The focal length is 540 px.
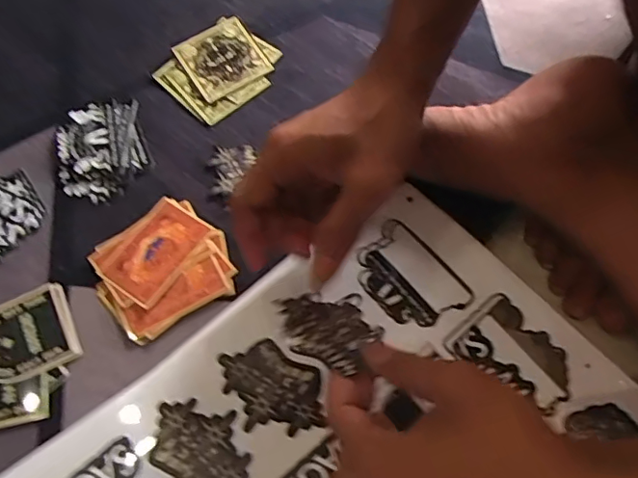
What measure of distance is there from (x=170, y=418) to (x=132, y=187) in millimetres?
195

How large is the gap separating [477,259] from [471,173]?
63mm

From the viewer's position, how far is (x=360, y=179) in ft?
0.94

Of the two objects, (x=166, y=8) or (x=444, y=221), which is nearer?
(x=444, y=221)

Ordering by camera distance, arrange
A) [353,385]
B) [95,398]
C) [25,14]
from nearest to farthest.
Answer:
[353,385]
[95,398]
[25,14]

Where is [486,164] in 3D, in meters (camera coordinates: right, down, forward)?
(0.112, -0.050, 0.360)

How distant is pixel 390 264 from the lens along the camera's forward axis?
1.260 feet

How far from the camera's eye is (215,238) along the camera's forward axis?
1.380 ft

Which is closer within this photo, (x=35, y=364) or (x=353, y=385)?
(x=353, y=385)

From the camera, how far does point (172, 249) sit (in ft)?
1.37

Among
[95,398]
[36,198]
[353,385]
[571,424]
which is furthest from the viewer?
[36,198]

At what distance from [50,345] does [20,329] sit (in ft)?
0.09

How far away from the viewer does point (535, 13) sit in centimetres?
49.5

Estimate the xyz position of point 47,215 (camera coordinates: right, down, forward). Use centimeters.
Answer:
(-22.0, -1.9, 43.7)

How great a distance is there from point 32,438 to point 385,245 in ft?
0.92

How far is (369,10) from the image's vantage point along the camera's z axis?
50.3cm

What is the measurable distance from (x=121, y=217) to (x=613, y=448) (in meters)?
0.36

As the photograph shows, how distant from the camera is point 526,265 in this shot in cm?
41.2

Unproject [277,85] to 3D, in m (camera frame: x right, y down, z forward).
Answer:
(-0.037, -0.137, 0.481)

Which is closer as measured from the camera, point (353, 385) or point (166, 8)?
point (353, 385)

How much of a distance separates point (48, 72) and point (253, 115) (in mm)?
189

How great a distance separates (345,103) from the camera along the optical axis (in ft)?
1.02

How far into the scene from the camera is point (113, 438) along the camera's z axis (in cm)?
33.8
